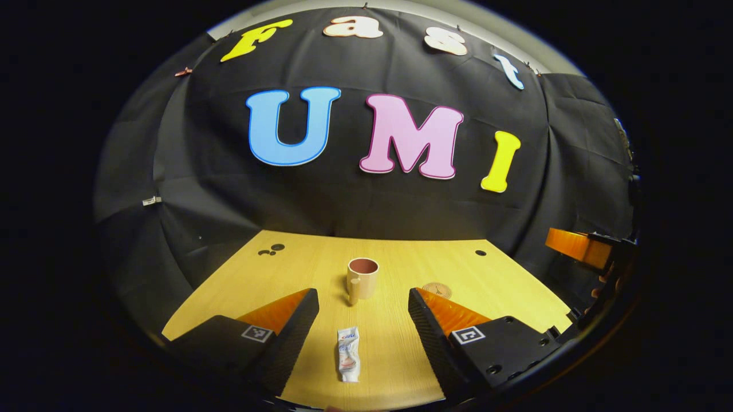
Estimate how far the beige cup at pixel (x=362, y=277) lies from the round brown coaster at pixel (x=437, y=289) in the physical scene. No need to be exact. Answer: ~0.25 m.
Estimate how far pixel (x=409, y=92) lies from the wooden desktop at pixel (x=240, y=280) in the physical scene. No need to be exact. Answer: ~0.85 m.
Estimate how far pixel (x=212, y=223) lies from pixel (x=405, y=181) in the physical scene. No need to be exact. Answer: ~0.83 m.
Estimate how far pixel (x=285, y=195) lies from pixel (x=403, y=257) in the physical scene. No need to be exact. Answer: ~0.51 m.
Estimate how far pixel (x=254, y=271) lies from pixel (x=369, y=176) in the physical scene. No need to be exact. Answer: ~0.52 m.
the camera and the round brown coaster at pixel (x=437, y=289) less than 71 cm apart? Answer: Yes.
